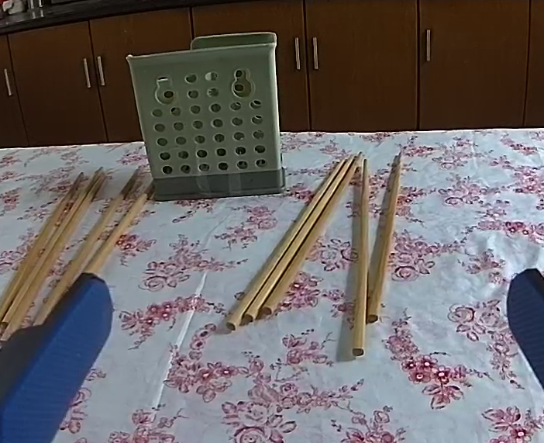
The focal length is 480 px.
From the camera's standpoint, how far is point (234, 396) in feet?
0.800

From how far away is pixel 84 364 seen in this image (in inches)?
4.05

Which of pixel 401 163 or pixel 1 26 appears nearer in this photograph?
pixel 401 163

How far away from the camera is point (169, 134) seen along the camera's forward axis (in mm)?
414

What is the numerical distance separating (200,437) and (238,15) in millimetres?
1403

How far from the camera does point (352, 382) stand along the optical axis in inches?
9.63

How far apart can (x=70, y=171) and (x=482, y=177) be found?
44.7 centimetres

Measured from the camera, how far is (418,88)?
1.484 m

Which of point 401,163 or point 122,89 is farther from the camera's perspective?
point 122,89

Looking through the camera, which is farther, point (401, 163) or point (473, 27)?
point (473, 27)

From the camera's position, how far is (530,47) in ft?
4.493

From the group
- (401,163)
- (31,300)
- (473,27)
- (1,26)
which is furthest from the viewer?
(1,26)

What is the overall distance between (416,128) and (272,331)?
1.415m

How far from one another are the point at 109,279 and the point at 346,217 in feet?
0.643

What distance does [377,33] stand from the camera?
1402mm

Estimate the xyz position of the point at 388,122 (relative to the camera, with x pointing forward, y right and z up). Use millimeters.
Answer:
(1554, 394, 329)

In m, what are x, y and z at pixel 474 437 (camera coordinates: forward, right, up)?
(0.201, 0.094, -0.109)

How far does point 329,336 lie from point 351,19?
132.6 cm

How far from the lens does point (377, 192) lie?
427 mm

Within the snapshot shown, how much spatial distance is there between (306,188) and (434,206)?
0.119 metres

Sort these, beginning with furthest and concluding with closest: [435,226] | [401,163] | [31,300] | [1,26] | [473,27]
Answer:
[1,26]
[473,27]
[401,163]
[435,226]
[31,300]

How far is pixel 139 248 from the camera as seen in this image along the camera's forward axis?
37.6 centimetres

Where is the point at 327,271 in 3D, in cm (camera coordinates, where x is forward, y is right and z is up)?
(33.2, 3.8, -3.5)
